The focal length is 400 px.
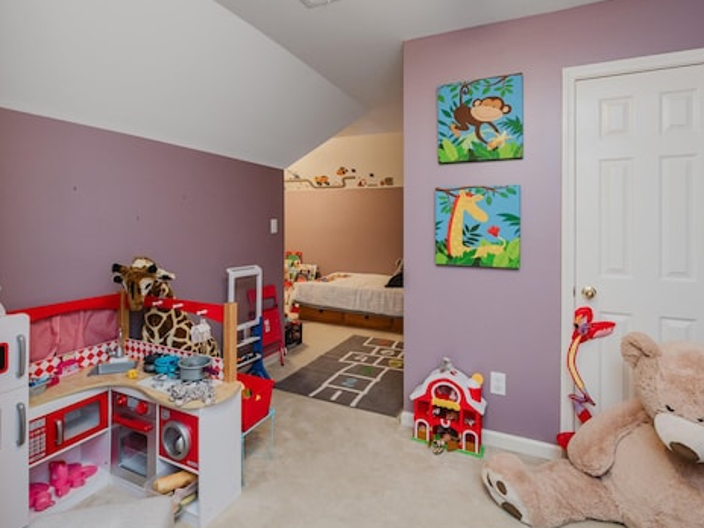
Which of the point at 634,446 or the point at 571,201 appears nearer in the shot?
the point at 634,446

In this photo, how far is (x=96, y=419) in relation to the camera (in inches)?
81.7

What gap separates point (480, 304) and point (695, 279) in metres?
1.09

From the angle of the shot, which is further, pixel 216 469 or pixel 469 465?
pixel 469 465

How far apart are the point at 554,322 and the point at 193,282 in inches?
101

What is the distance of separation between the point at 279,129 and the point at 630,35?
260cm

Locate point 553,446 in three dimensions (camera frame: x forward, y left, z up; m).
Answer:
(2.46, -1.18, -1.06)

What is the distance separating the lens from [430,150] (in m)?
2.63

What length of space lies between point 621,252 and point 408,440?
168 centimetres

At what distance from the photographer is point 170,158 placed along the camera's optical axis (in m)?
2.83

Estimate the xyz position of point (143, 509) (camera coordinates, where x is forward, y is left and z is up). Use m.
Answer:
(1.34, 0.69, -0.80)

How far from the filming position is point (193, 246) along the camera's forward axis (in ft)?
10.2

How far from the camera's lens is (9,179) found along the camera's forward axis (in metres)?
1.92

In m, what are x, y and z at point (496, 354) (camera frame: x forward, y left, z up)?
(2.56, -0.90, -0.55)

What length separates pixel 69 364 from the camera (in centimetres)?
223

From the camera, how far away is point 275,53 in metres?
2.75

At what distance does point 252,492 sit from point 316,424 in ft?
2.58

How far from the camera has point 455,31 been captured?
250 centimetres

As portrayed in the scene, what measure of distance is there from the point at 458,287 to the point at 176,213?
2096 millimetres

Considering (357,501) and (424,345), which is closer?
(357,501)

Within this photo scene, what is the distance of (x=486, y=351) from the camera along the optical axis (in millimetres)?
2581
